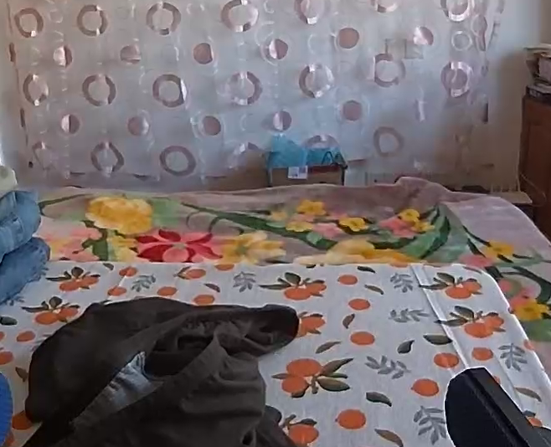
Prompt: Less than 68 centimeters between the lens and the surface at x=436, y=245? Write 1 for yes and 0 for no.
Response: 0

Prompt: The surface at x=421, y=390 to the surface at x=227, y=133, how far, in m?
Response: 1.707 meters

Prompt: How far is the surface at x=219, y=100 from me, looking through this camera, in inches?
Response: Approximately 72.7 inches.

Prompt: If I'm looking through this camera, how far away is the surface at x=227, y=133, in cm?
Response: Roughly 189.5 centimeters.

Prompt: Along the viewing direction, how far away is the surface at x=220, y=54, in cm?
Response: Looks like 178.0 centimeters.

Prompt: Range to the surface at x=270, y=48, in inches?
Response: Its depth is about 69.5 inches.

